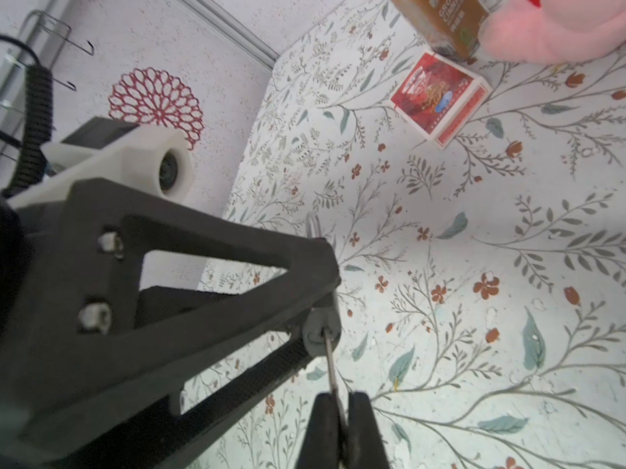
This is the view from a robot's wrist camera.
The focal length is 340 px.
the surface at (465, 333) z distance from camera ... 0.213m
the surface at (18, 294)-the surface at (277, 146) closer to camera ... the surface at (18, 294)
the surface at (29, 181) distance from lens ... 0.155m
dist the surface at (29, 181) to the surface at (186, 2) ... 0.725m
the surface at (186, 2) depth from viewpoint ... 0.716m
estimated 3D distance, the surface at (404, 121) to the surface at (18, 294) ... 0.317m
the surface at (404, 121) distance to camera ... 0.328m
